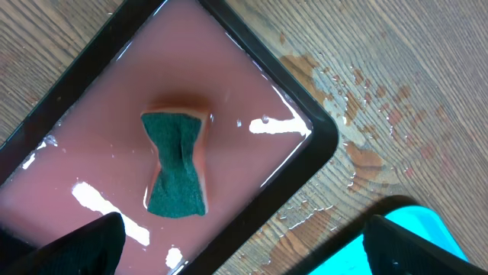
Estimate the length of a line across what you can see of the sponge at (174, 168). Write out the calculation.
True span: about 9.2 cm
Opposite edges: (174, 108), (174, 218)
Apparent span = 218 - 108 = 110 px
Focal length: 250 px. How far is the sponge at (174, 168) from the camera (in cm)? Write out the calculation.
Distance = focal length * true span / apparent span = 250 * 9.2 / 110 = 20.9 cm
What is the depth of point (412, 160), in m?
0.262
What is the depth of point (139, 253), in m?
0.241
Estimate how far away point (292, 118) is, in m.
0.226
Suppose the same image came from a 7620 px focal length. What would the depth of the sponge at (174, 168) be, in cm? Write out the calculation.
Distance = focal length * true span / apparent span = 7620 * 9.2 / 110 = 637.3 cm
